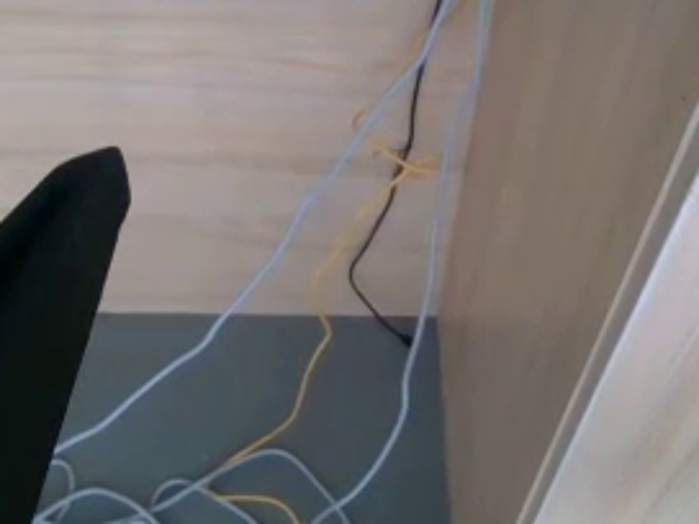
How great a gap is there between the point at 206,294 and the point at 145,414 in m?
0.191

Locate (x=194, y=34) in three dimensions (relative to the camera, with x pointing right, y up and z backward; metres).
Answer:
(-0.169, 0.250, -0.944)

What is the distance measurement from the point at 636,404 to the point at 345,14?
0.551m

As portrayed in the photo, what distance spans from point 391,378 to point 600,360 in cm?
74.7

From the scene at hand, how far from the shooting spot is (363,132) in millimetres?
1038

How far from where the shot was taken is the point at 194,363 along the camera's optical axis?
1.269 meters

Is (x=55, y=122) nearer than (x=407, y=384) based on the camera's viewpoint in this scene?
Yes

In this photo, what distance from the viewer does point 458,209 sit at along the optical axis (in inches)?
43.39

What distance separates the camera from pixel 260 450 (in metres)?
1.187

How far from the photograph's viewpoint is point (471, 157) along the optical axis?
1.019 metres

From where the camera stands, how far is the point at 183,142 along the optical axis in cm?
106.6

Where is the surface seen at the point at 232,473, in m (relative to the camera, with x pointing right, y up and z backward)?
(-0.151, -0.281, -1.172)

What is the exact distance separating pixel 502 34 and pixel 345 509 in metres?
0.650

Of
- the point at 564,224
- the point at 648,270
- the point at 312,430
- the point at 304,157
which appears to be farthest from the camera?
the point at 312,430

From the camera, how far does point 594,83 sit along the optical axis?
1.761 ft

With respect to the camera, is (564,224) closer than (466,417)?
Yes

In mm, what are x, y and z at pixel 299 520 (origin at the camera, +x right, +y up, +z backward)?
(-61, -333, -1137)

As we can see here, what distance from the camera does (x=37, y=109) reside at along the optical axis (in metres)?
1.030

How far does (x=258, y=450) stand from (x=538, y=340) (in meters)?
0.605

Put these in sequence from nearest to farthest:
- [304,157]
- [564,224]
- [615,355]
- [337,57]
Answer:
[615,355], [564,224], [337,57], [304,157]

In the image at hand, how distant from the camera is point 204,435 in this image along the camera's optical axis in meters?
1.204

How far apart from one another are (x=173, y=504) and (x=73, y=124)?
19.79 inches
